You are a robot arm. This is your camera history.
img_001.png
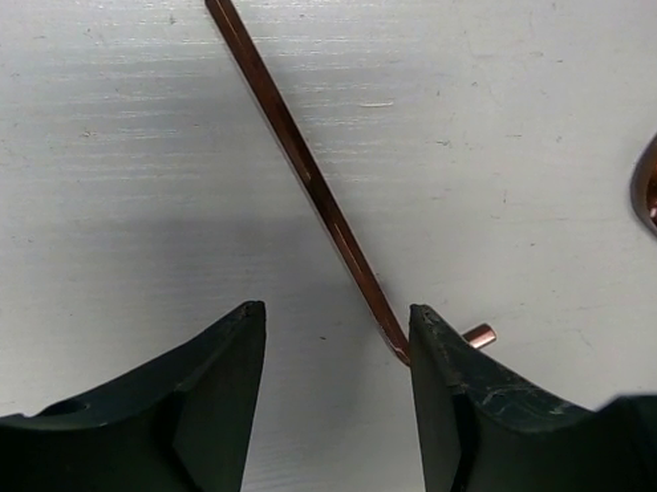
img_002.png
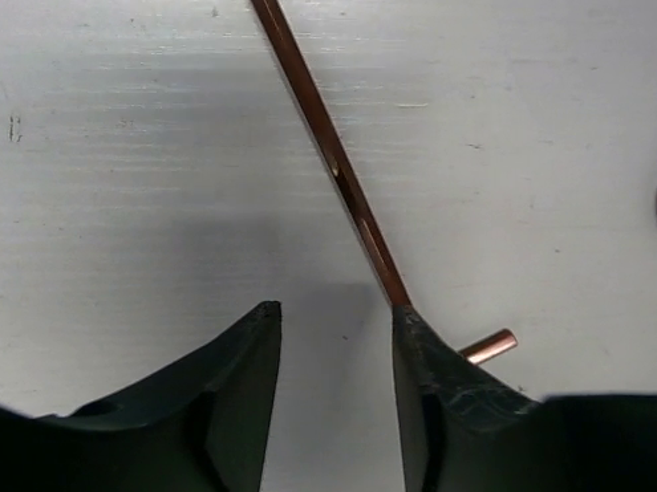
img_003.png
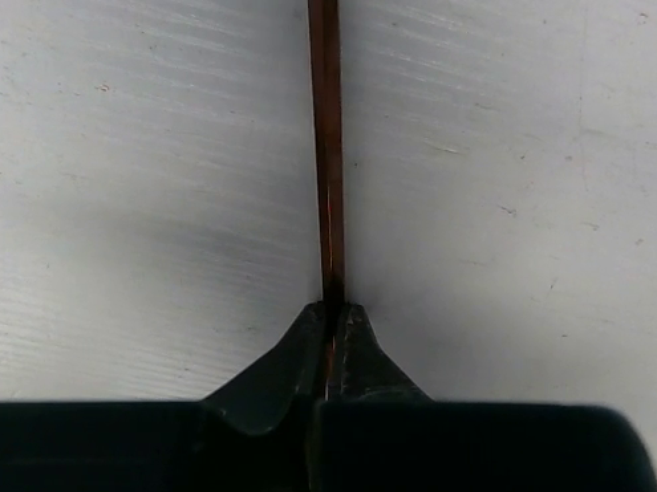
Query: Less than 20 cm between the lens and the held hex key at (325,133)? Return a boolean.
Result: True
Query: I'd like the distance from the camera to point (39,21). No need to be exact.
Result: Roughly 10 cm.
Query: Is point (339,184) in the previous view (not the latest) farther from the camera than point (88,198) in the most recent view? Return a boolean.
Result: True
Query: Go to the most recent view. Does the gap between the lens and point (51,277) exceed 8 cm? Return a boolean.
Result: True
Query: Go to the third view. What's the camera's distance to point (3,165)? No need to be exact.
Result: Roughly 12 cm.
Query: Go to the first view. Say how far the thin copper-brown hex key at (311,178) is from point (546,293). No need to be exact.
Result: Roughly 10 cm.
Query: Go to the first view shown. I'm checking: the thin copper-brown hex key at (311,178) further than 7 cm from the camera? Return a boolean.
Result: True
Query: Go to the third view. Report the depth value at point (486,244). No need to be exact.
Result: Roughly 13 cm.
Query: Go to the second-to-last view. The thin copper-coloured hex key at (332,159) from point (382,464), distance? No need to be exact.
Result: Roughly 12 cm.
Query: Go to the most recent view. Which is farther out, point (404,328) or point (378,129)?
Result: Point (404,328).
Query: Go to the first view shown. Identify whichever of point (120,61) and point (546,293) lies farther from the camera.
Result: Point (546,293).
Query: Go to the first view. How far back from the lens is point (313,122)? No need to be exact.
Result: Roughly 15 cm.
